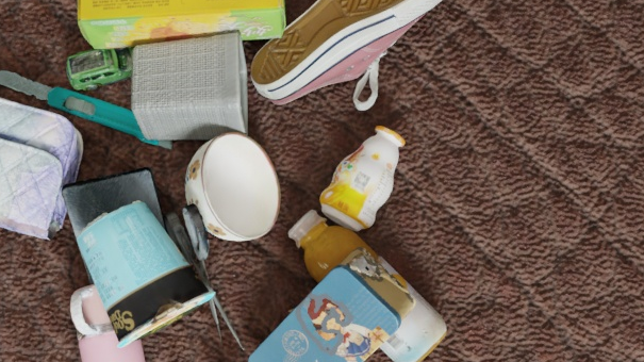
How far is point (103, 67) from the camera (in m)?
1.049
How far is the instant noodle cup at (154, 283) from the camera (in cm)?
97.7
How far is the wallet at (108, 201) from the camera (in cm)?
103.4
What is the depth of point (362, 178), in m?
0.991
